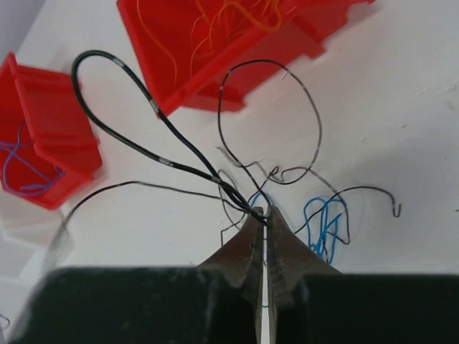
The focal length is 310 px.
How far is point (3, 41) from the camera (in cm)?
53.8
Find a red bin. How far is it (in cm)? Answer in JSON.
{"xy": [41, 137], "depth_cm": 37.1}
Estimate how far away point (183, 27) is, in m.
0.29
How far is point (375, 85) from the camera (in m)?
0.24
